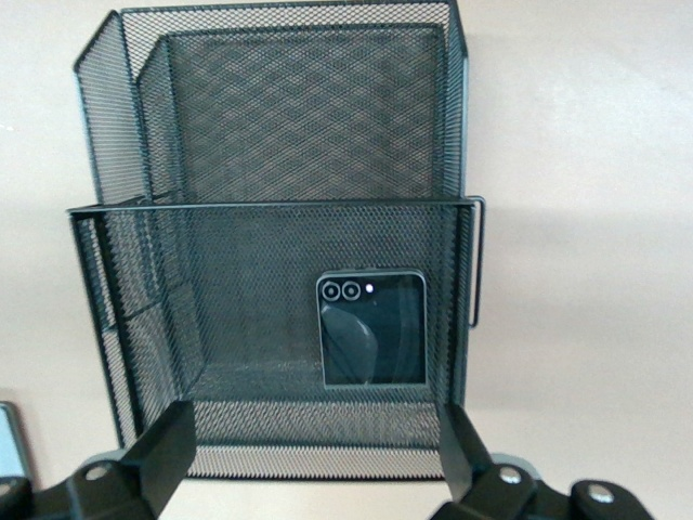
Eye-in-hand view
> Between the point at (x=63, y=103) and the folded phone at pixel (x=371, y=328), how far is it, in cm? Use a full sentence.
The 3D distance between the folded phone at pixel (x=371, y=328) and the point at (x=63, y=103) comes to 35.7 cm.
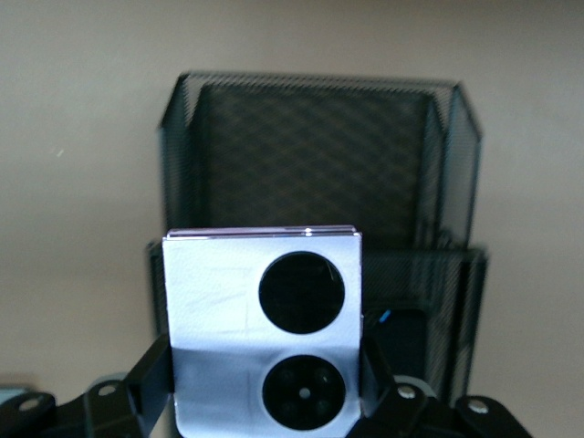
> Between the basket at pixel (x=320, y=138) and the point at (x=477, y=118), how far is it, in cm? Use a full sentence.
The 3D distance between the point at (x=477, y=118) and the basket at pixel (x=320, y=138) comes to 17.3 cm.
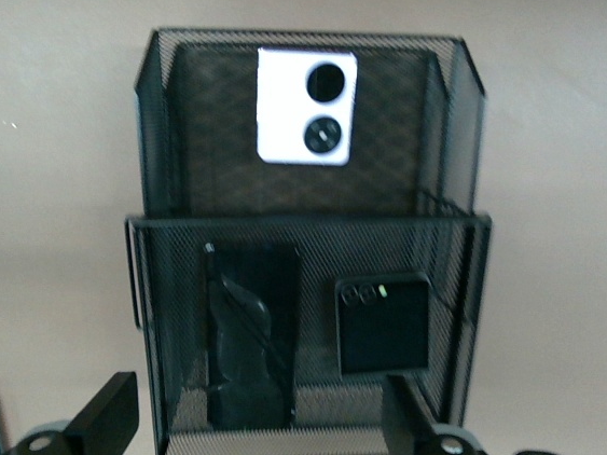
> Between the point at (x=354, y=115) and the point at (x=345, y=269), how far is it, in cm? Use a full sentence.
The 3D distance between the point at (x=345, y=269) and the point at (x=354, y=115) comes to 17.2 cm.
